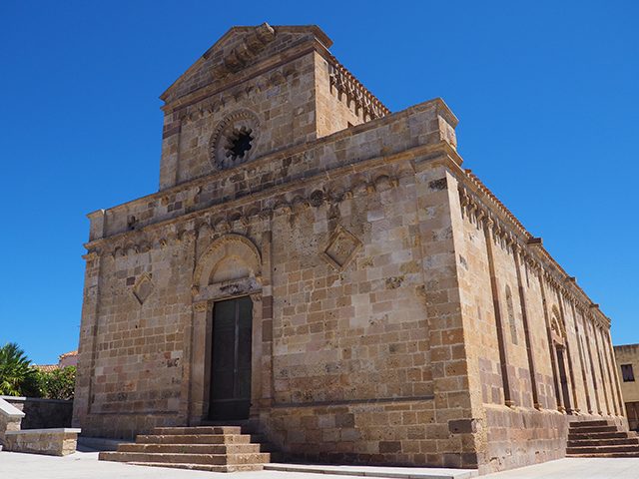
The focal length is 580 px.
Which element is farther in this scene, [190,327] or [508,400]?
[190,327]

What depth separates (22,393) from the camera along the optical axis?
1668cm

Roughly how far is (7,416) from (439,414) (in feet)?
28.8

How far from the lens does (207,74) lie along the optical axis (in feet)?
52.5

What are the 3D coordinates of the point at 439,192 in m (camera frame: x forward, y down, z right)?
(10.45, -0.85, 2.16)

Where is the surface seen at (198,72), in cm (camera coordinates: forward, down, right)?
(1625, -466, -338)

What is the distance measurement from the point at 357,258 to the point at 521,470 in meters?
4.67

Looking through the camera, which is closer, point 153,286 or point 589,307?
point 153,286

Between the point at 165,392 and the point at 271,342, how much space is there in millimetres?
3128

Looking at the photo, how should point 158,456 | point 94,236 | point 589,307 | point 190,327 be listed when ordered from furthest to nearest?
point 589,307
point 94,236
point 190,327
point 158,456

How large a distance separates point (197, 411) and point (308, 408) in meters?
2.99

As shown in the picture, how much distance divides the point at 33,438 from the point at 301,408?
17.6ft

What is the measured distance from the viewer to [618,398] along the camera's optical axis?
26.7 metres

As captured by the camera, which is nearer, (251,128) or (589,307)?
(251,128)

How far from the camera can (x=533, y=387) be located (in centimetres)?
1321

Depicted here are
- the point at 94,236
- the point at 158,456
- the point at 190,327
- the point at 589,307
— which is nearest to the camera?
the point at 158,456

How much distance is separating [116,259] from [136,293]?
142 cm

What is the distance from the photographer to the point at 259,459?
1008cm

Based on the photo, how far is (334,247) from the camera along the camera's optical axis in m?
11.5

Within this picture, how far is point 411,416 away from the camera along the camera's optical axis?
31.7 ft

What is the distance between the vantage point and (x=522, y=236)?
15468 millimetres

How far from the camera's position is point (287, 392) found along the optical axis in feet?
36.7

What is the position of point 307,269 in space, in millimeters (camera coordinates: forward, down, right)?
(11675, 610, -250)
